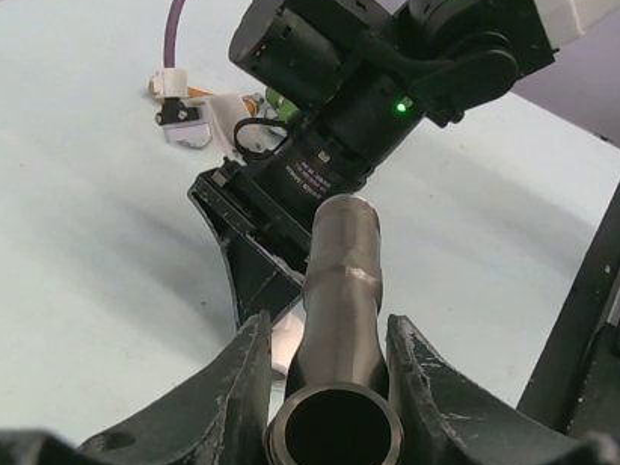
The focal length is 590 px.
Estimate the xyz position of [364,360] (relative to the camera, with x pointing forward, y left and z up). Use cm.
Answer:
(11.7, -1.1, -2.6)

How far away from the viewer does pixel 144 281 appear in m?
0.470

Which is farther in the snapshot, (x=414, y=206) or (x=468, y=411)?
(x=414, y=206)

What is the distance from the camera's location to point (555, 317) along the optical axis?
0.521 metres

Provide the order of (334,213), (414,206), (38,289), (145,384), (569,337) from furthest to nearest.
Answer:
(414,206)
(569,337)
(38,289)
(145,384)
(334,213)

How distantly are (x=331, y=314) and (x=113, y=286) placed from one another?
37.0 centimetres

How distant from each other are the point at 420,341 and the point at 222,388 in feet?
0.148

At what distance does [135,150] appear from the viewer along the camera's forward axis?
22.47 inches

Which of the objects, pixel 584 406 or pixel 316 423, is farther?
pixel 584 406

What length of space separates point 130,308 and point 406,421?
1.311ft

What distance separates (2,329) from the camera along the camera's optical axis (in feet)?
1.378

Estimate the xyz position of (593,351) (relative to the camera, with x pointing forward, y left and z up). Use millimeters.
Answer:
(499, -249, -104)

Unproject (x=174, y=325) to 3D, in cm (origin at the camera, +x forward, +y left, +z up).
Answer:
(44.7, 10.2, -7.0)

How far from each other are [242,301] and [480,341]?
0.696 ft

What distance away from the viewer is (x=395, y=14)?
13.97 inches

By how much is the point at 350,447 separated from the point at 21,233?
44.9cm

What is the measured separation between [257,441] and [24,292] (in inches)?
15.92

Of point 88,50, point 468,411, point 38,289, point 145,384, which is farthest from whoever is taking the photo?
point 88,50

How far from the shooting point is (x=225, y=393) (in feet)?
0.308

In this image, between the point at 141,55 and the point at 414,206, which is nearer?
the point at 414,206

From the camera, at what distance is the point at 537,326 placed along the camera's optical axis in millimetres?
510

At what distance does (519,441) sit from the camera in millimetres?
71

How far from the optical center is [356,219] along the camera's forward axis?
0.156m
